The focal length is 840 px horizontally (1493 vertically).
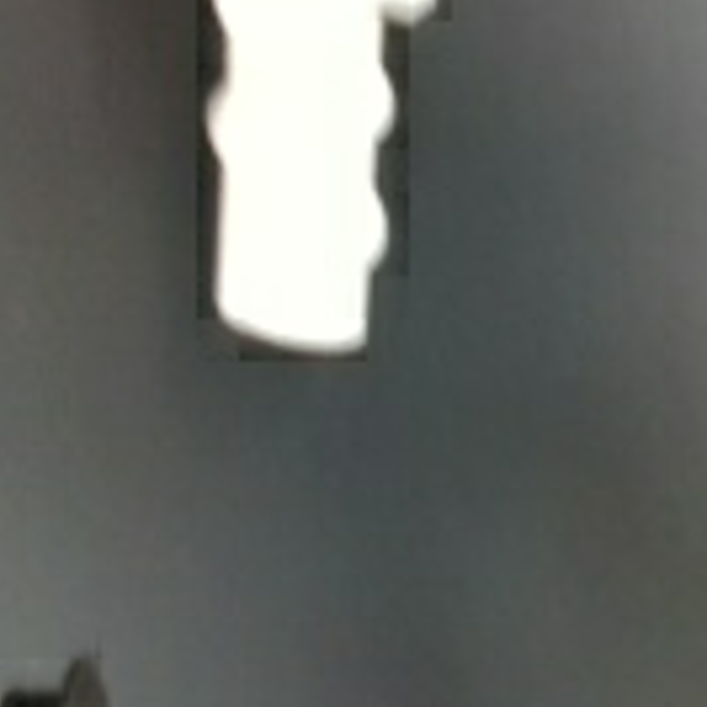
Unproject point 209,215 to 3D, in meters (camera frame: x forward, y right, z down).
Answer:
(0.132, -0.022, -0.012)

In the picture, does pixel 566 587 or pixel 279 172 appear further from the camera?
pixel 566 587

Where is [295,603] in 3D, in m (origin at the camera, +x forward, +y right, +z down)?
(0.138, -0.009, 0.023)

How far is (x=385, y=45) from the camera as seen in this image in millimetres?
130

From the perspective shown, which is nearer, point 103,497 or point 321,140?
point 321,140

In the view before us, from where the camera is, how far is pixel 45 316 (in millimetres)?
133

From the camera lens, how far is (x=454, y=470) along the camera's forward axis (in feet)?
0.446

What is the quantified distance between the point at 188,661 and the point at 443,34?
0.228 feet

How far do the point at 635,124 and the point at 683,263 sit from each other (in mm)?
15

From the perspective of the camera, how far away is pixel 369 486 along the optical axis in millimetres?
136

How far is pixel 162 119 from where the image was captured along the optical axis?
13.1 centimetres

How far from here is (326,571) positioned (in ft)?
0.450

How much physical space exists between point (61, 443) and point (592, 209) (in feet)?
0.283

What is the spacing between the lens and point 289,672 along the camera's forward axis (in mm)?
139

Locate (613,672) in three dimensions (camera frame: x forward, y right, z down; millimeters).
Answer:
(139, 44, 30)

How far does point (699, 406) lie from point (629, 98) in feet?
0.102

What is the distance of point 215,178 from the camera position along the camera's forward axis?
0.131 m

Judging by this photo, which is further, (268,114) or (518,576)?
(518,576)

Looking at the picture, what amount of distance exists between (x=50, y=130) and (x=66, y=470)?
0.030m

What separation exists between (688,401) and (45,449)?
4.05 inches

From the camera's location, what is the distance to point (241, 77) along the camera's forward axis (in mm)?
108
